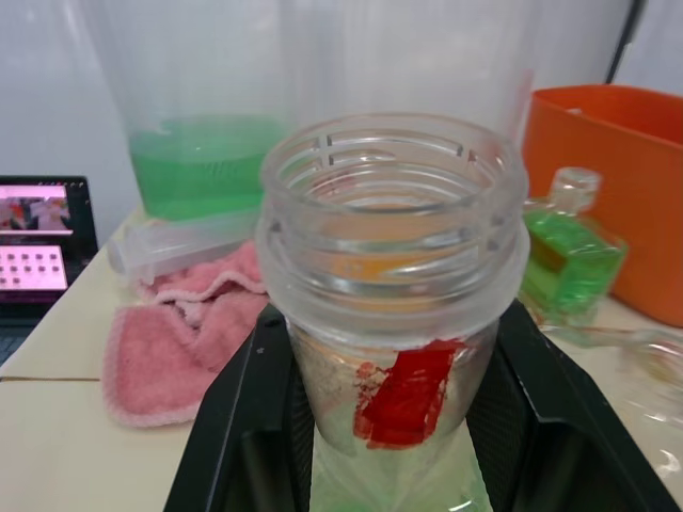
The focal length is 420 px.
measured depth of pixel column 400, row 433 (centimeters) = 6
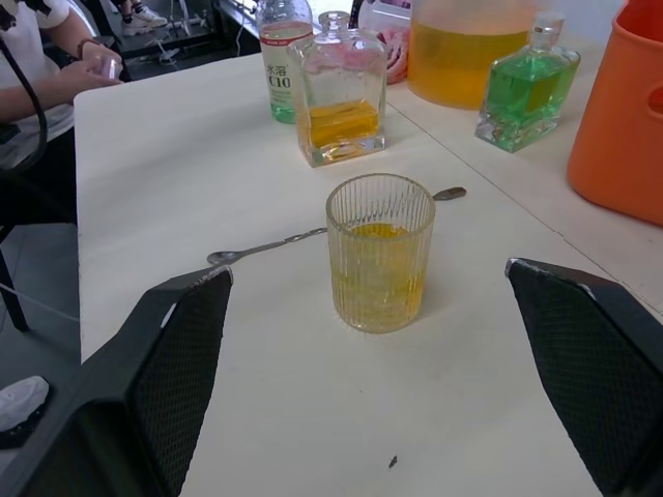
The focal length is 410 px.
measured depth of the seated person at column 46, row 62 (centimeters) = 89
